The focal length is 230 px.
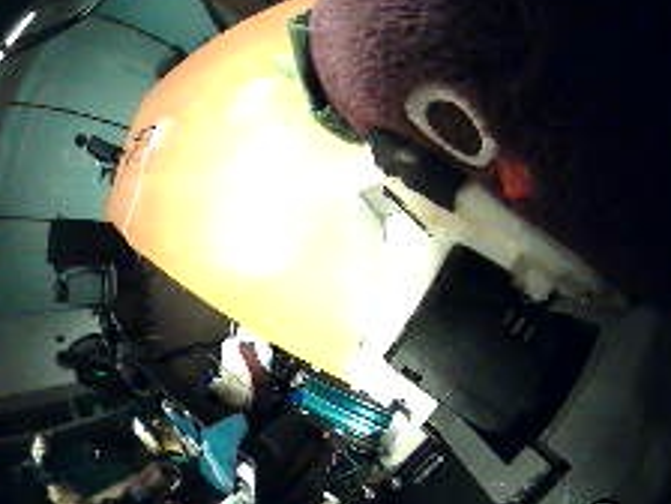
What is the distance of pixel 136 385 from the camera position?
67.4 cm

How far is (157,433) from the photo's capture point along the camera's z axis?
0.57 metres

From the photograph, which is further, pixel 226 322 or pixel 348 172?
pixel 226 322

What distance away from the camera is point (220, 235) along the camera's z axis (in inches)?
26.58

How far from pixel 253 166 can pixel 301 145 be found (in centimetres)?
17.3

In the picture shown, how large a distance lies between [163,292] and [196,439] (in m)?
2.83

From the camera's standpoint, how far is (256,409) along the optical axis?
3.419 feet

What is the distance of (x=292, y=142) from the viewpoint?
23.47 inches

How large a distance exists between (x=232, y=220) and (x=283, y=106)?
15.45 inches

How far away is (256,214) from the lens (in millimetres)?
616

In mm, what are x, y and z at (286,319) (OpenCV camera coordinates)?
(-124, 166, 530)

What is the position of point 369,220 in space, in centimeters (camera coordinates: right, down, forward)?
(5.4, -5.0, 34.8)

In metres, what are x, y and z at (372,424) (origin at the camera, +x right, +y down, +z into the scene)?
(0.095, 0.415, 0.440)

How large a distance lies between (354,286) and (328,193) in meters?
0.23

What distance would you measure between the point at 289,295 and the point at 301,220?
0.19 m

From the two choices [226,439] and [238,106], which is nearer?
[226,439]

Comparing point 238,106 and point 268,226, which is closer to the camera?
point 268,226

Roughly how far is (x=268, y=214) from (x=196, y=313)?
2.26m

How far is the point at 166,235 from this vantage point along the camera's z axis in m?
0.85

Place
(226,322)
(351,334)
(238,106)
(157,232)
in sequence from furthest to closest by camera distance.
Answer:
(226,322) > (157,232) > (238,106) > (351,334)

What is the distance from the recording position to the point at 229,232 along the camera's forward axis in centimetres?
65.7

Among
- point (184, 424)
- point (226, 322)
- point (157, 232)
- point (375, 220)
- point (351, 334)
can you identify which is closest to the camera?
point (375, 220)

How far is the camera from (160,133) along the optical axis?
111.7 cm
